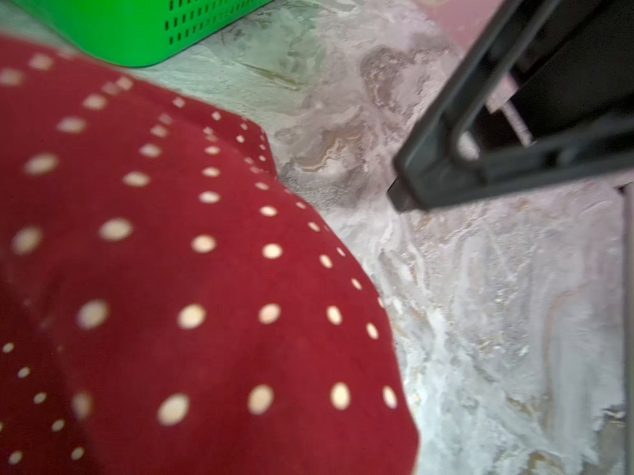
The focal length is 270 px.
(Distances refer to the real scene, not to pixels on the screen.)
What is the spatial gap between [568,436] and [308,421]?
259mm

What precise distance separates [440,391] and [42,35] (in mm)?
340

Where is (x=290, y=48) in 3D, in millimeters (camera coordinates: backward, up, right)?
(-262, 174, -25)

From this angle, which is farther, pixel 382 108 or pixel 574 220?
pixel 574 220

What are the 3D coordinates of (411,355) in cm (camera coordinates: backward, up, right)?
(-17.2, -7.3, 6.2)

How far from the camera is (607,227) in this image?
315mm

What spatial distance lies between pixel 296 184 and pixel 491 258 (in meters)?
0.184

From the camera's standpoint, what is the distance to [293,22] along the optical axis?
280 millimetres

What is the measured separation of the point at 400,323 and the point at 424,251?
0.062m

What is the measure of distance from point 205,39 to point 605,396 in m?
0.437

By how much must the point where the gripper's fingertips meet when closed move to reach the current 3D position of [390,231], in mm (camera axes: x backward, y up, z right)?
(-113, 54, 52)

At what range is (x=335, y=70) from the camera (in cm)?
27.0

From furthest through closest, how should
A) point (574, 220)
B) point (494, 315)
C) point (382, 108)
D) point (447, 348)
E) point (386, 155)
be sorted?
1. point (574, 220)
2. point (382, 108)
3. point (386, 155)
4. point (494, 315)
5. point (447, 348)

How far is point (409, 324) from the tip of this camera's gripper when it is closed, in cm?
10.3

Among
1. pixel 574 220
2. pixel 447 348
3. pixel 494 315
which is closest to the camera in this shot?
pixel 447 348

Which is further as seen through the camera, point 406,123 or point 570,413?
point 406,123

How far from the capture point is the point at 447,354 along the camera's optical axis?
0.591 ft

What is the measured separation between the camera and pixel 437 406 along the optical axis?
164 millimetres

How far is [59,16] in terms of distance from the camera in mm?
162

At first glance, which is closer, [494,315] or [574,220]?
[494,315]

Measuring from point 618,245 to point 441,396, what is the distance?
0.337 m

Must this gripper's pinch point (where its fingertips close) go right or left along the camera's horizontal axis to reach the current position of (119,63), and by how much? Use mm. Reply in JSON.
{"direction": "left", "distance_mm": 140}

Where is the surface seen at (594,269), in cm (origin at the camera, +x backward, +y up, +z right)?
(-27.1, -3.3, 30.3)

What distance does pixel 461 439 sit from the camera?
160 millimetres

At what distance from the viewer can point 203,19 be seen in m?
0.203

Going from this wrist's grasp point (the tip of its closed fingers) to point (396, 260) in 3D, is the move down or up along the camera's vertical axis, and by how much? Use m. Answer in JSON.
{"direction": "up", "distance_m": 0.033}

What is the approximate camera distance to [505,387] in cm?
18.3
